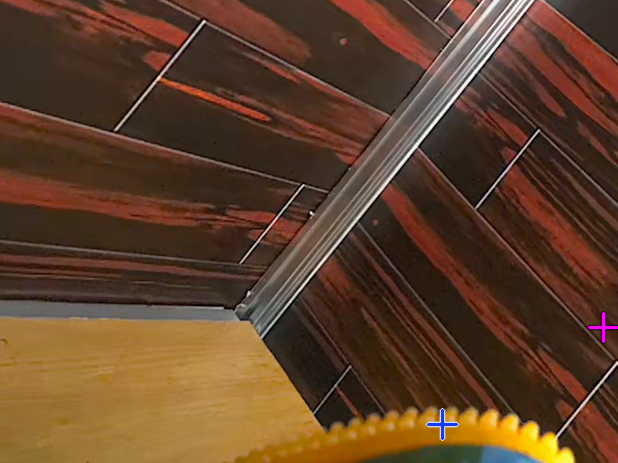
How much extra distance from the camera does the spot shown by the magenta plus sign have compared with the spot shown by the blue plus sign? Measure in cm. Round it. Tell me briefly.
By about 51 cm.

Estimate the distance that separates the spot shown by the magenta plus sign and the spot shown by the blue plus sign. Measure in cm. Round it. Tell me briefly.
Somewhere around 58 cm.

